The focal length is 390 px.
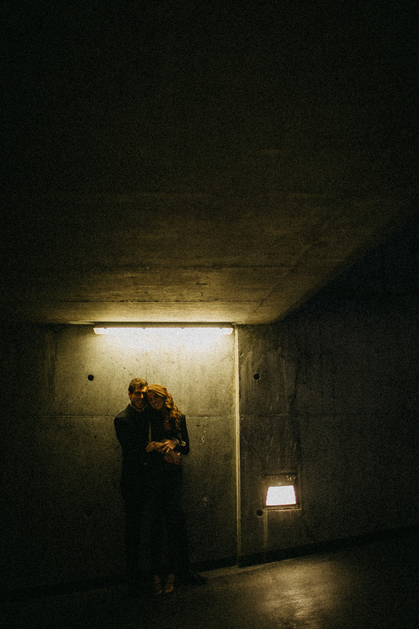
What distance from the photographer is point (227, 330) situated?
6.14 m

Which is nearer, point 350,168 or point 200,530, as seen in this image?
point 350,168

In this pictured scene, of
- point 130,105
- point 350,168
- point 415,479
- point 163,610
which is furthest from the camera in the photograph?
point 415,479

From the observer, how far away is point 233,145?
1893 millimetres

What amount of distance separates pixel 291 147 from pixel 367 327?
5148 millimetres

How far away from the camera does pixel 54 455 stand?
18.5ft

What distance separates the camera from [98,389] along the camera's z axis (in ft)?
19.3

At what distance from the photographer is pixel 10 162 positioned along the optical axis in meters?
2.00

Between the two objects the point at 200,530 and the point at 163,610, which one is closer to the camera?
the point at 163,610

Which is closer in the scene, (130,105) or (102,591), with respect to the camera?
(130,105)

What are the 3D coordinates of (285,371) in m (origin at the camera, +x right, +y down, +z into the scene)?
(1.20, 0.91, 6.13)

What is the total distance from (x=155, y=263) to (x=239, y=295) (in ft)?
4.46

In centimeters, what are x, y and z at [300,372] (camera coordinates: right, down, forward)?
(145, 93, 616)

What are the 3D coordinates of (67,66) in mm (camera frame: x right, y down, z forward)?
(-542, -942, 1461)

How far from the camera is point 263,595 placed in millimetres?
4578

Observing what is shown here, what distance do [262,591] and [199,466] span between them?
1.74 meters

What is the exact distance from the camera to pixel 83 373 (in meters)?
5.90

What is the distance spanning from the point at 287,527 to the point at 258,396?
6.39ft

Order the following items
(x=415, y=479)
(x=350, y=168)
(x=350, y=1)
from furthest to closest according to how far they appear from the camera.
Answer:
(x=415, y=479) → (x=350, y=168) → (x=350, y=1)

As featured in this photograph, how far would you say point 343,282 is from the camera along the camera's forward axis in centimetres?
666

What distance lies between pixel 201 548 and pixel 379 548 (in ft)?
8.59

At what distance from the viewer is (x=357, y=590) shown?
14.7 feet

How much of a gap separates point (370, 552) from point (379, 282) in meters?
4.16
